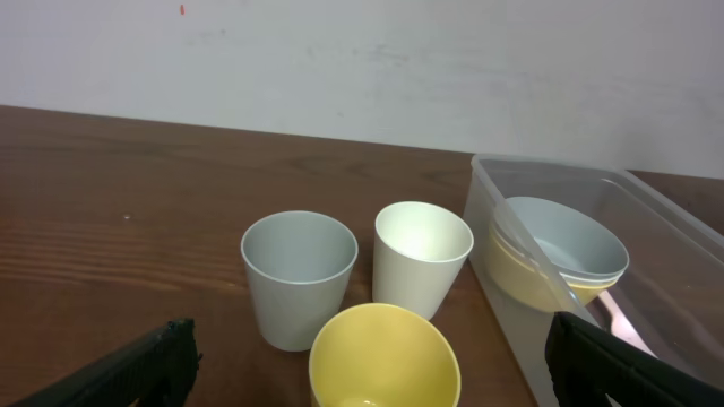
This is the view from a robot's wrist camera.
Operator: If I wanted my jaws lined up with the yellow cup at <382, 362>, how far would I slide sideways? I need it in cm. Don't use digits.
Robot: one centimetre right
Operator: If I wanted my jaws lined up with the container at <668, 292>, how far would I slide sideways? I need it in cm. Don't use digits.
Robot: twenty-eight centimetres right
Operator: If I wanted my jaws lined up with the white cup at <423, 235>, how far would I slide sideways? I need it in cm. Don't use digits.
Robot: five centimetres right
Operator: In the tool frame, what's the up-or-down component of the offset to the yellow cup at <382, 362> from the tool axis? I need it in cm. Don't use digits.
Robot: eleven centimetres down
